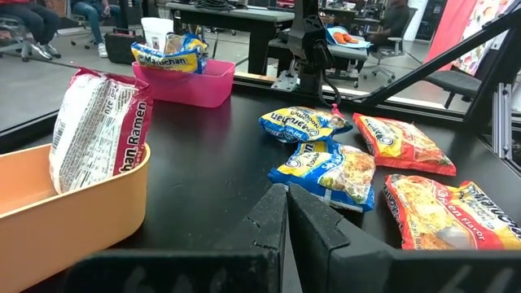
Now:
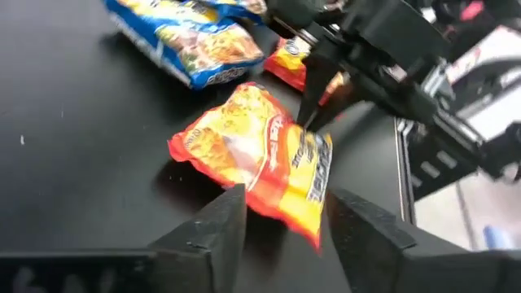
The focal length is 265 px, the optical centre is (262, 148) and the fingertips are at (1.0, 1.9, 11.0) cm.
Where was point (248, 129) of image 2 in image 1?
[439, 218]
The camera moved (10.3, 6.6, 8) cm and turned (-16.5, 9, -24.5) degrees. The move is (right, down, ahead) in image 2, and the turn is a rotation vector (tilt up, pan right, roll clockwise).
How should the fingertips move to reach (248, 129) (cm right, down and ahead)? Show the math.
Match in image 1: (439, 218)
Lens distortion: small
Without the rotation = (439, 218) rotated by (16.5, -9, 24.5) degrees = (353, 189)
Disparity in x = 353 - 248 = 105 px
Pixels from centre = 353 - 262 = 91 px
Depth = (focal length * move right - pixels from centre * move ahead) / disparity = (265 * 10.3 - 91 * 8) / 105 = (2729.5 - 728) / 105 = 2001.5 / 105 = 19.1 cm
Right of the camera = (x - centre x) * depth / focal length = (248 - 262) * 19.1 / 265 = -1.0 cm
Down from the camera = (y - centre y) * depth / focal length = (129 - 148) * 19.1 / 265 = -1.4 cm
From the fingertips = (right, down, depth) - fingertips = (-1.0, -1.4, 19.1) - (1.0, 1.9, 11.0) = (-2.0, -3.3, 8.1) cm
If I closed now, would that point be between the fingertips? no
